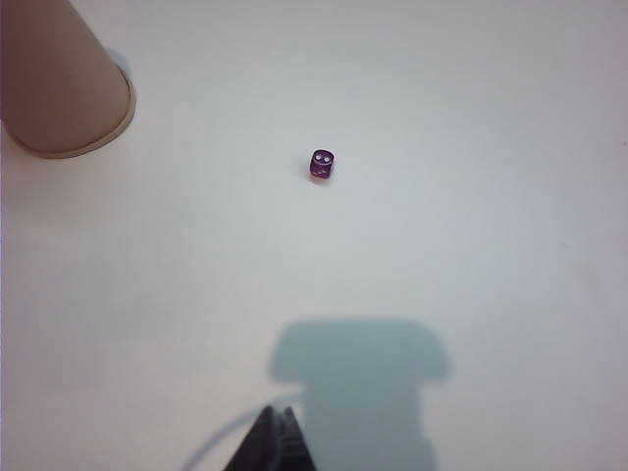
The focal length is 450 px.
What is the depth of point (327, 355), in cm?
22.6
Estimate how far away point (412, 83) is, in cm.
28.7
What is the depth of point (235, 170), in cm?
26.2
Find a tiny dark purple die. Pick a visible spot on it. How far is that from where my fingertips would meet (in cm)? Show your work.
Where the fingertips would meet: pixel (277, 407), depth ≈ 9.6 cm
Tiny dark purple die: pixel (321, 162), depth ≈ 25.1 cm
Ahead = object depth − fingertip depth = 25.1 − 9.6 = 15.5 cm
Right of the fingertips ≈ 1.0 cm
Down from the fingertips ≈ -7.8 cm
Total distance = √(ahead² + right² + down²) = √(15.5² + 1.0² + (-7.8)²) = 17.4 cm
